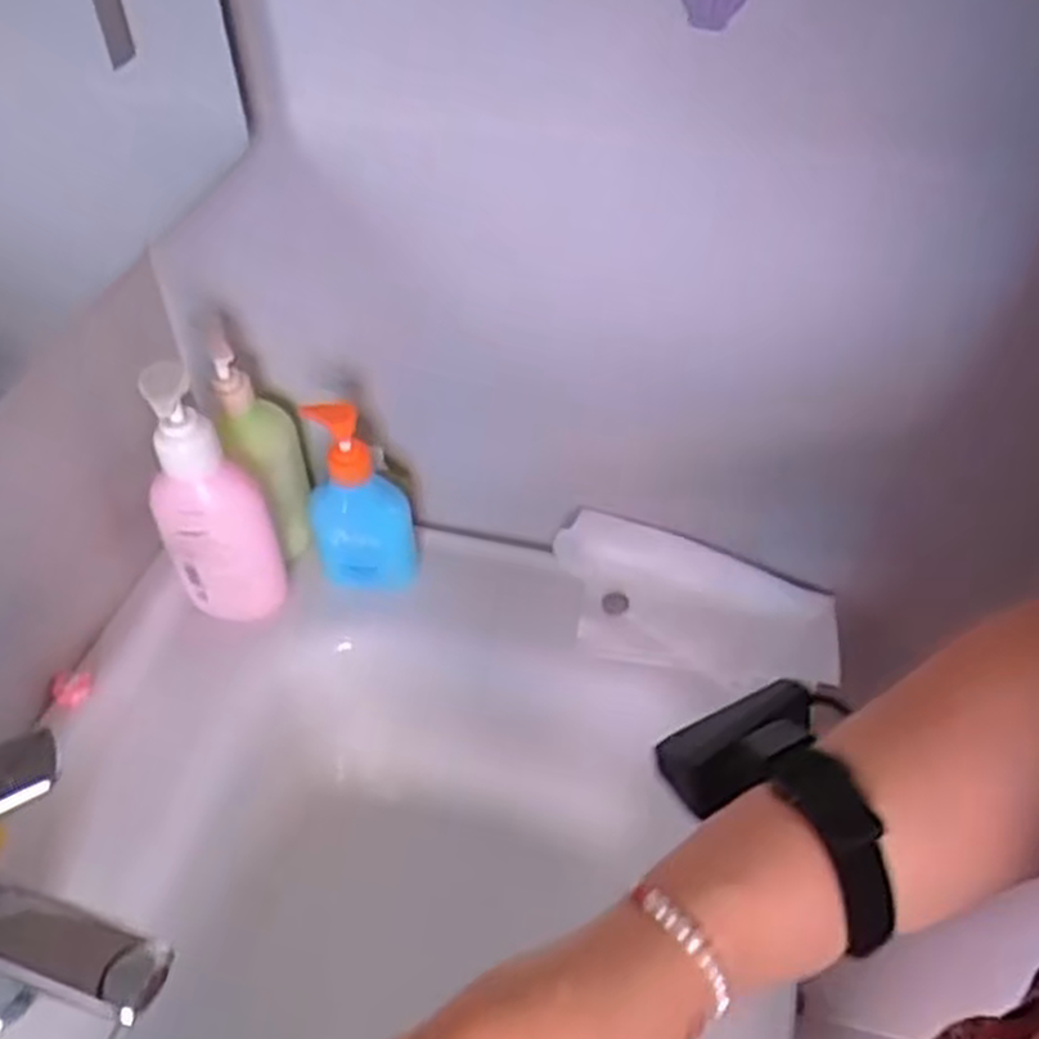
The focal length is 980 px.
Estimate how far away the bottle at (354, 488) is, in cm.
72.6
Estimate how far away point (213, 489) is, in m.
0.65
